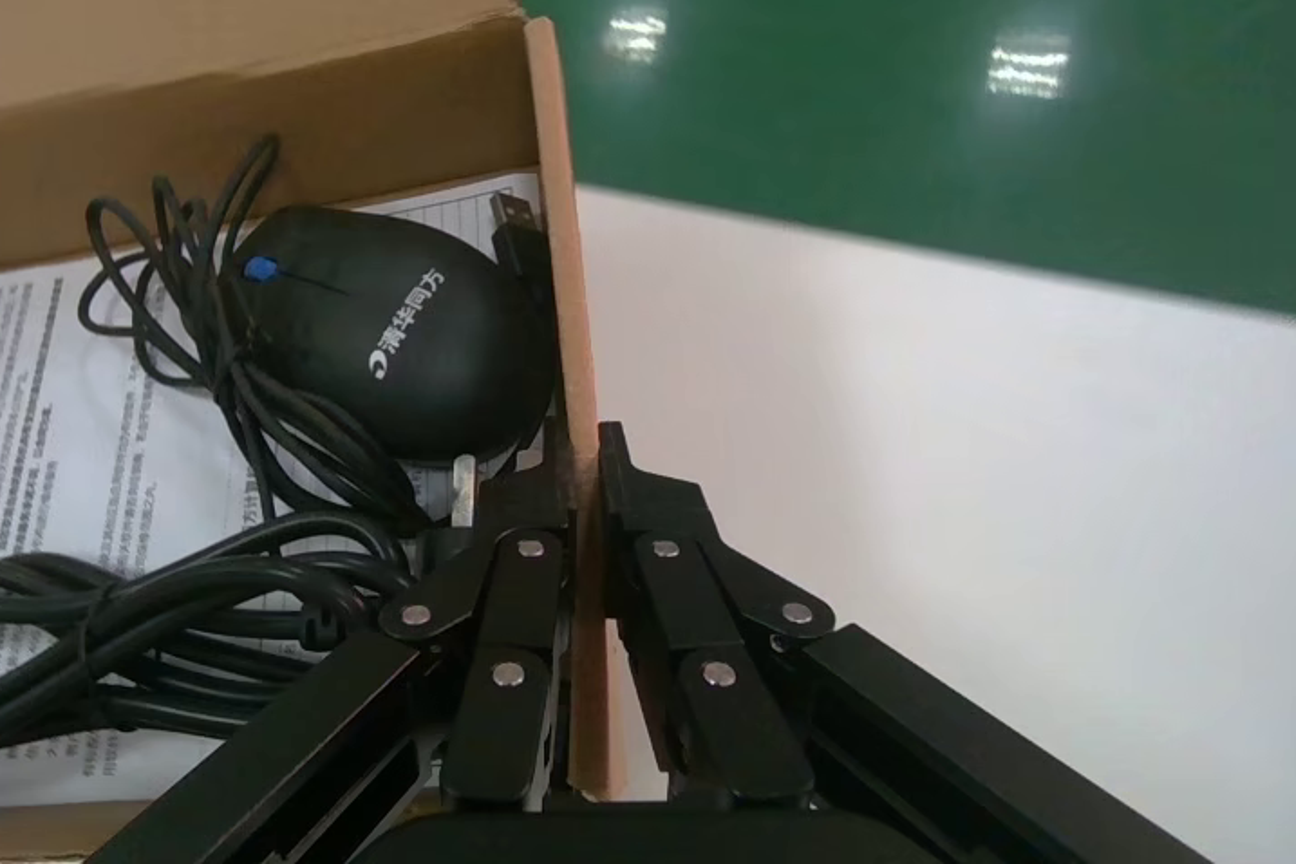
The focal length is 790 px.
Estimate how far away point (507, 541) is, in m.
0.120
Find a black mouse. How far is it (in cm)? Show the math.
Position in the image: (400, 329)
Opposite edges: (341, 406), (452, 237)
Size in the image = √((452 - 341)² + (406 - 237)²) = 202 px
Real size ≈ 5.0 cm
Depth = focal length · real size / size in the image = 790 · 5.0 / 202 = 19.6 cm
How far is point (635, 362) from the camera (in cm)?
30.4
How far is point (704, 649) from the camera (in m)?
0.094
